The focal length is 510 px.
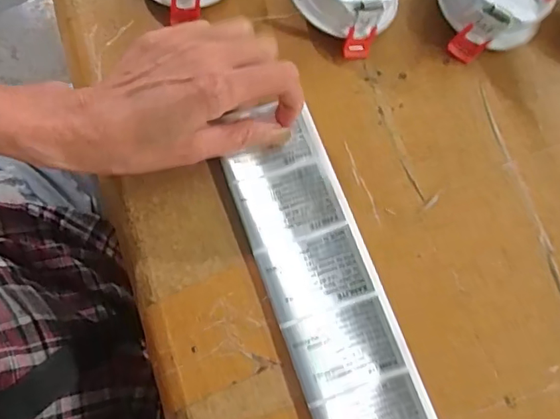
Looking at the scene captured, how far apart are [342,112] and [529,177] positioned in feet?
0.378

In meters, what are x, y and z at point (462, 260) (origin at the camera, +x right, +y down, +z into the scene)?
(0.102, 0.029, 0.303)

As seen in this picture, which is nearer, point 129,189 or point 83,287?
point 129,189

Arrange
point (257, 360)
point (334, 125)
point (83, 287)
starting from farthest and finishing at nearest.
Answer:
point (83, 287) → point (334, 125) → point (257, 360)

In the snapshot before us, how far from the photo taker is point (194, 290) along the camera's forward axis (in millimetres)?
286

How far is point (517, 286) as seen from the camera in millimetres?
303

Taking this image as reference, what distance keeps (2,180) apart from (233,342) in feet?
0.811

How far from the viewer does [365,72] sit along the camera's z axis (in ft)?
1.073

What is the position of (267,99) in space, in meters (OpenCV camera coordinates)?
(-0.008, -0.067, 0.311)

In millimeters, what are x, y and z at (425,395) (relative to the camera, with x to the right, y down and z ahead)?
(76, 99, 285)

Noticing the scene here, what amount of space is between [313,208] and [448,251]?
80mm

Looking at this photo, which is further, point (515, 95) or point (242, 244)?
point (515, 95)

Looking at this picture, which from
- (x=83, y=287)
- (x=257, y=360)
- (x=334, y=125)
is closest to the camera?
(x=257, y=360)

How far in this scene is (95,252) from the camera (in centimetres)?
42.1

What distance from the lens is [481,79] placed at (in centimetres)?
32.9

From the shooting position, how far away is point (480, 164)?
0.317 m

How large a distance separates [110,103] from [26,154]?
50mm

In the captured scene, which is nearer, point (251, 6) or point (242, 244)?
point (242, 244)

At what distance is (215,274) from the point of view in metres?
0.289

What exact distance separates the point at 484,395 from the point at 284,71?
20.3 centimetres

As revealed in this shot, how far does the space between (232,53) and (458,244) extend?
0.167 m

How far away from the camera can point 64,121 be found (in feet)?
0.838

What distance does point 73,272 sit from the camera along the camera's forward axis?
1.289ft
